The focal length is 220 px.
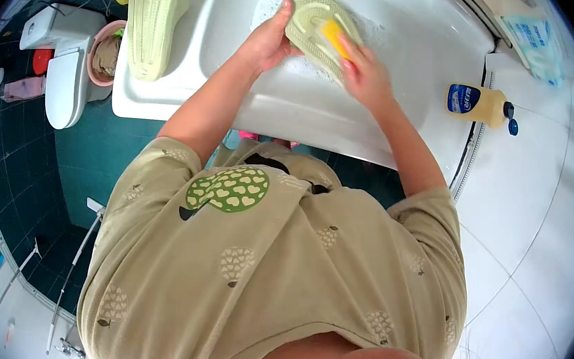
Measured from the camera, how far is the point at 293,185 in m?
0.219

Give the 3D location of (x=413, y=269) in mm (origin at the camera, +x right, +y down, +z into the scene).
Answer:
(134, 92, 182)

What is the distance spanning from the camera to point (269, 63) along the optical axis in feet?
0.989

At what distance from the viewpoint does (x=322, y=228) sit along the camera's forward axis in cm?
21.8

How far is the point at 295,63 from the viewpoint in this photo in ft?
1.382

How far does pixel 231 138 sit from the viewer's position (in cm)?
126.2

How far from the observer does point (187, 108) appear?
0.263 meters

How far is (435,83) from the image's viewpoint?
1.234ft

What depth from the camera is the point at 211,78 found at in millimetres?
276

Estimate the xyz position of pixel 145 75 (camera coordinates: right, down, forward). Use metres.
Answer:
(-0.235, -0.179, 0.270)

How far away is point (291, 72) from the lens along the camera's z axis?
0.423m

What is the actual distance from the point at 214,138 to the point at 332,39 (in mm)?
242

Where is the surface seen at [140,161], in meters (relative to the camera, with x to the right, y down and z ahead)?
(-0.176, -0.024, 0.215)
